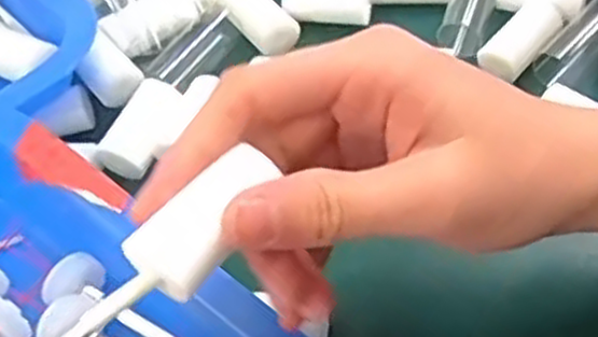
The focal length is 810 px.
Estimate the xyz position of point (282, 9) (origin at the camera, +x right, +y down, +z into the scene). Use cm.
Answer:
(-0.6, -7.5, 38.8)

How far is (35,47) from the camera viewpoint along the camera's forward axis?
362mm

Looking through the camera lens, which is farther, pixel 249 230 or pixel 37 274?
pixel 37 274

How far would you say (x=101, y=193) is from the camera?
0.962 ft

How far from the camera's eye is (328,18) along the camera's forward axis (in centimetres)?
38.5

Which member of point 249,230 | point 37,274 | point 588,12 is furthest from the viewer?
point 588,12

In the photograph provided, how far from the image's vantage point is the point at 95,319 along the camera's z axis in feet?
0.669

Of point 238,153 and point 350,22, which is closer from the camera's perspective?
point 238,153

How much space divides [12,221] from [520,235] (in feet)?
0.628

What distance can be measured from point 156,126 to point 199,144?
5.58 inches

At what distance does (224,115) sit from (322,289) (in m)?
0.059

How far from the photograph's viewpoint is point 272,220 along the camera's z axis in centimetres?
20.8

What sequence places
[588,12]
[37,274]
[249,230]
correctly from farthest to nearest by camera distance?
[588,12] → [37,274] → [249,230]

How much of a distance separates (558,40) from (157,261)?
0.759ft

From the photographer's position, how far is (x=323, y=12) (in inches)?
15.16

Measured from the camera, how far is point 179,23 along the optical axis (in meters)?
0.388

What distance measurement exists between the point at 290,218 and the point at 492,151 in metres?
0.056

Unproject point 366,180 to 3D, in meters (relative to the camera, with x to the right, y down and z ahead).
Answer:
(0.018, 0.003, 0.215)

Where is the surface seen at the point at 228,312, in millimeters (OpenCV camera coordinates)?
(-21, 46, 268)

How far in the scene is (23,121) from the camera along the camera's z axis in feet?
1.031

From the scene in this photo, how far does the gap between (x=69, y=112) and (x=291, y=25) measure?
0.104m

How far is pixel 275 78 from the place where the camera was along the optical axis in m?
0.220

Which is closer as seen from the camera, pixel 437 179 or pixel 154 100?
pixel 437 179
